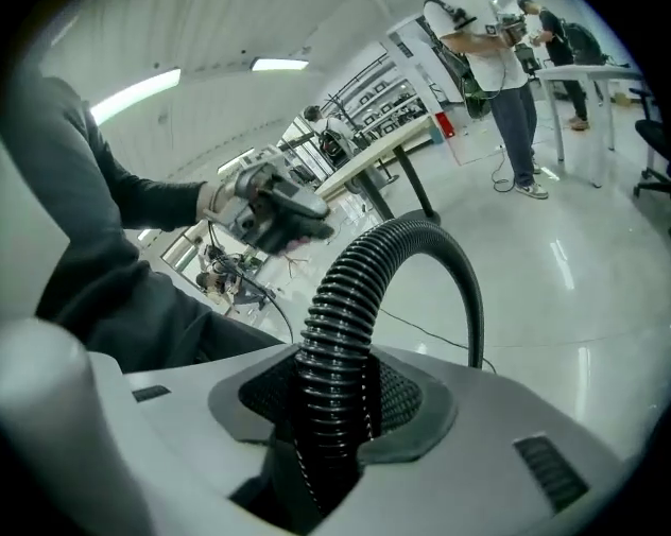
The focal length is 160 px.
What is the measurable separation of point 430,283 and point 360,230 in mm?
1245

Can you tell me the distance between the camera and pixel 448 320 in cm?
70.5

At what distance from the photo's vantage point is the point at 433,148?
7.790 ft

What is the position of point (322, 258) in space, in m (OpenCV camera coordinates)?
(-0.182, -0.131, 2.189)

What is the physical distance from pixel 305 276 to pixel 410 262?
4.646 feet

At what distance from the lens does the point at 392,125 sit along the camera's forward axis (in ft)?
8.90

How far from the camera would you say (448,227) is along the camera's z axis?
42.64 inches

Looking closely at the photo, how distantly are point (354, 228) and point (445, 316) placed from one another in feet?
5.39

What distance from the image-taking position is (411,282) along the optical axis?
101.6 centimetres

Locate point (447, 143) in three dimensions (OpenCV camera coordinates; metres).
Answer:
(2.024, -2.222, 2.116)

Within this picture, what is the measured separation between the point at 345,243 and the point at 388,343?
1394mm

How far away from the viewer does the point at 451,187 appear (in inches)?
52.96

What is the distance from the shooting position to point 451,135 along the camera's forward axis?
2.21 m

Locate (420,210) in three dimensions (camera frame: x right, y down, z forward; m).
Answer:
(0.843, -0.562, 1.432)

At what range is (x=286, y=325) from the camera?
1.69m

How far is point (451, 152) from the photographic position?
1.82 metres

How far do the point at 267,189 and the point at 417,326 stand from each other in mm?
916

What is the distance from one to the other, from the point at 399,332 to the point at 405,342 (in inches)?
2.67
